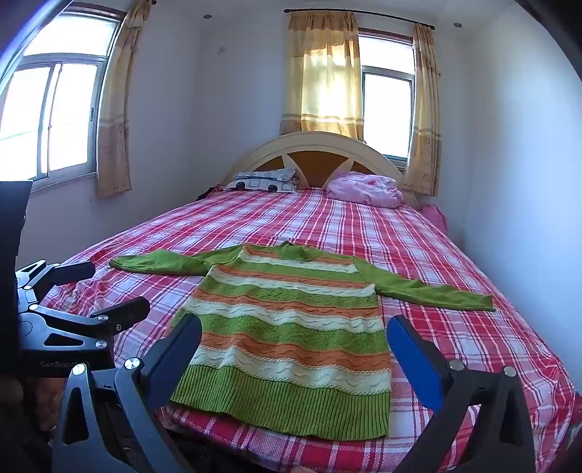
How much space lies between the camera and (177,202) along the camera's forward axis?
214.6cm

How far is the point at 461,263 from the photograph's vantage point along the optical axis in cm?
69.3

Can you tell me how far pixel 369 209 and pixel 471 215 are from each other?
1.339 metres

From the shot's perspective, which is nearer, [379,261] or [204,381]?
[204,381]

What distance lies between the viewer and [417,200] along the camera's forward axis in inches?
73.43

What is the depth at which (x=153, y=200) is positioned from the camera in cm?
178.0

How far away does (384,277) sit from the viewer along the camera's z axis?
1.912ft

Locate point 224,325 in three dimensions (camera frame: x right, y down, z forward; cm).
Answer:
(-12.7, 13.7, 38.4)

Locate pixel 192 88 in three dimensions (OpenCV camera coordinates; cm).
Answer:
(-116.3, -187.3, 188.9)

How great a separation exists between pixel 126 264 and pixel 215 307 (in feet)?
1.253

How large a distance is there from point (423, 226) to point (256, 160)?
5.351 feet

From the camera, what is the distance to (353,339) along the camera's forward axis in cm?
35.9

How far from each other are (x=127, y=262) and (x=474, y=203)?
2628 millimetres

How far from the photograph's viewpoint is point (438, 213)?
1632 mm

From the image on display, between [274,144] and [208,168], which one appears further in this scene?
[208,168]

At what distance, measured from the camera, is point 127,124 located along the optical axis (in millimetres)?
1164
